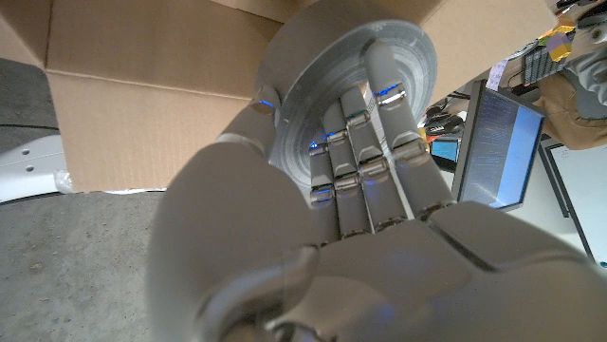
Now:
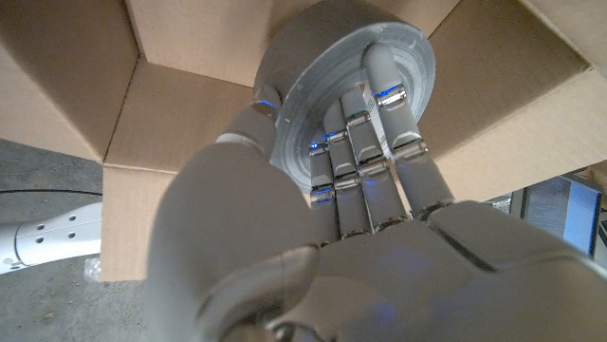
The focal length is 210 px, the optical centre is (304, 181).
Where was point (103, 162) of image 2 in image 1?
[45, 68]
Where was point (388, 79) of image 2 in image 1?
moved
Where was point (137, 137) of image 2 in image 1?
[77, 43]
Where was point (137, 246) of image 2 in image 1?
[103, 158]
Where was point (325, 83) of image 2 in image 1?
moved
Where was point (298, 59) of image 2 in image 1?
moved
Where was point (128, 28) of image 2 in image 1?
out of view
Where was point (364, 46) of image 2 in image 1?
moved
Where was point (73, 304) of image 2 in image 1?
[58, 255]
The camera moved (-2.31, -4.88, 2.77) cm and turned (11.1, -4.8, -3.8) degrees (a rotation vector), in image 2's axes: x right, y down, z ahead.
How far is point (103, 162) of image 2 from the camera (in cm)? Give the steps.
Match in image 1: (45, 68)
Lens distortion: small, but non-square pixels can throw off triangulation
Depth ≈ 18.2 cm
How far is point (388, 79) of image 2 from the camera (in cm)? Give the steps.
Match in image 1: it moved, so can't triangulate
Depth ≈ 10.5 cm
